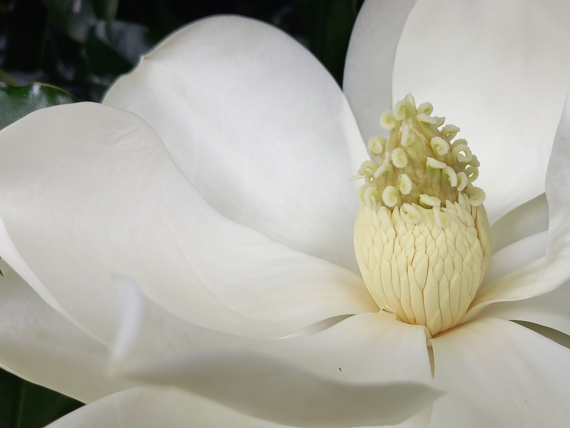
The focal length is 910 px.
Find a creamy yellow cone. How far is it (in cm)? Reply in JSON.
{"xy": [422, 219], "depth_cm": 19.0}
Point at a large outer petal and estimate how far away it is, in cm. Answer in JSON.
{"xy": [283, 366], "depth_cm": 13.3}
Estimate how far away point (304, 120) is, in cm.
21.3
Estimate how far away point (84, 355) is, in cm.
17.6
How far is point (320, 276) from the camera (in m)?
0.20
